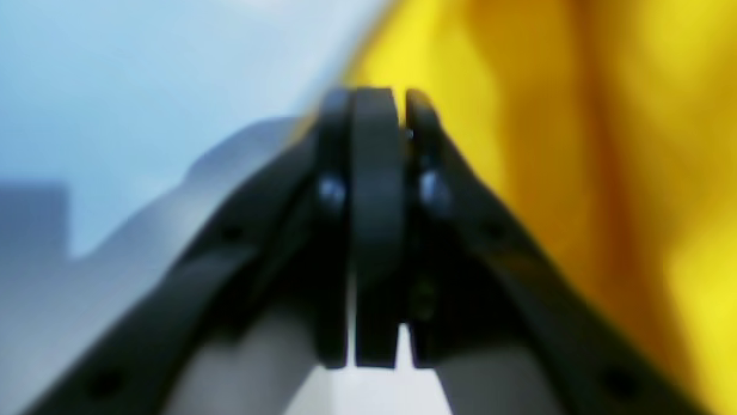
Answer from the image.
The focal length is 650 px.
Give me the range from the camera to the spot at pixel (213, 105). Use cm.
13.4 cm from the camera.
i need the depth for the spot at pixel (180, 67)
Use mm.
I'd estimate 132 mm.
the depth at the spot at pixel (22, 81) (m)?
Its depth is about 0.128 m.
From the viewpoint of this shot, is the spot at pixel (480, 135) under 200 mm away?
Yes.
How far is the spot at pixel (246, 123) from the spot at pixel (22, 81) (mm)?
45 mm
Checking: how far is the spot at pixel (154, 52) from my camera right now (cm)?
I'd estimate 13.1 cm.
